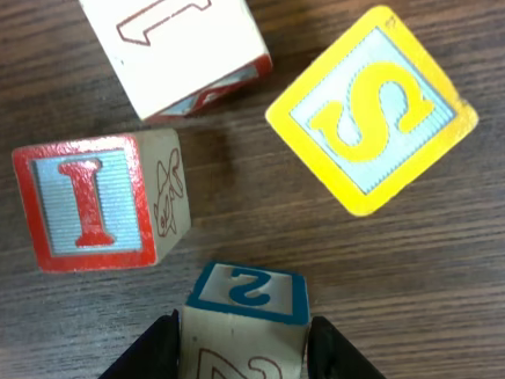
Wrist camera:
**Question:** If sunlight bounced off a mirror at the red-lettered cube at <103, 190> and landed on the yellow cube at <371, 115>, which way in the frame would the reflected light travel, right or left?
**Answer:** right

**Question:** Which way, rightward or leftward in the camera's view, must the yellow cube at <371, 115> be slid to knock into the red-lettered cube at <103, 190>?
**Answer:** leftward

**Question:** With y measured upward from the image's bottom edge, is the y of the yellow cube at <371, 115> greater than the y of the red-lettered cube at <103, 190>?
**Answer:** yes

